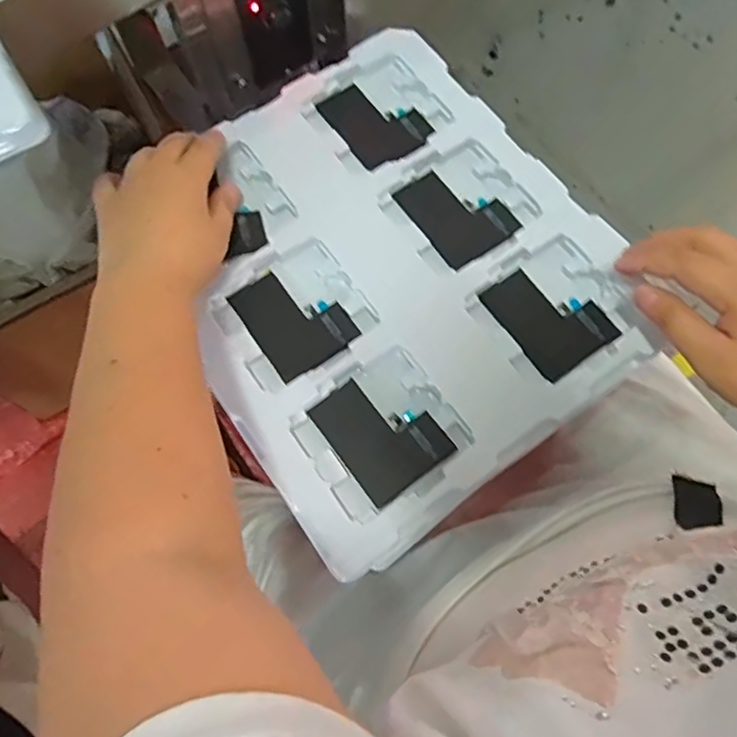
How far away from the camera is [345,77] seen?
47.6cm

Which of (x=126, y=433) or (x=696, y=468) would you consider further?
(x=696, y=468)

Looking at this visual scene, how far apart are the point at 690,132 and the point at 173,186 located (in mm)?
1288

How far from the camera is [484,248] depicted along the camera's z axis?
429 millimetres

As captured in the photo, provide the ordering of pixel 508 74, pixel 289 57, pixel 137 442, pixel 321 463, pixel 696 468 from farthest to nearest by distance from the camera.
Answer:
pixel 508 74, pixel 289 57, pixel 696 468, pixel 321 463, pixel 137 442

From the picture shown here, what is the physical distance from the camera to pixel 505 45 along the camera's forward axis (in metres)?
1.302

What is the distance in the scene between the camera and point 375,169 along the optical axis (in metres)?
0.450

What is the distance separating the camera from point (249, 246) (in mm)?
429

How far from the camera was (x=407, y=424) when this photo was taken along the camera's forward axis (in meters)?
0.386

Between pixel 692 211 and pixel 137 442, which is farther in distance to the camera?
pixel 692 211

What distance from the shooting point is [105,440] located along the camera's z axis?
24.7 cm

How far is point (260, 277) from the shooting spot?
0.425 meters

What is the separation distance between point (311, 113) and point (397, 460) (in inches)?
10.67

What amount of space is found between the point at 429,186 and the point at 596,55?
3.678 feet

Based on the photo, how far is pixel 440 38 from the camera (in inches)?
49.71

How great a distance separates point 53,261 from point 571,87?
1099 millimetres

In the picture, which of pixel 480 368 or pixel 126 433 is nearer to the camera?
pixel 126 433

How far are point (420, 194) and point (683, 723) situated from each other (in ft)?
1.181

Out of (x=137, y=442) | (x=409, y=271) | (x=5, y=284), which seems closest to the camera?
(x=137, y=442)

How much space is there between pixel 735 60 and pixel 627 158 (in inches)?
11.34

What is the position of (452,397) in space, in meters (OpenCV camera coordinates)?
(0.053, 0.018, 0.388)

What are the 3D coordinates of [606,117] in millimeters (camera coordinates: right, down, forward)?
(511, -538, 1323)

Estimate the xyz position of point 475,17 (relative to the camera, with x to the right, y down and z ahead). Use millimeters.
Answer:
(222, -730, 1280)
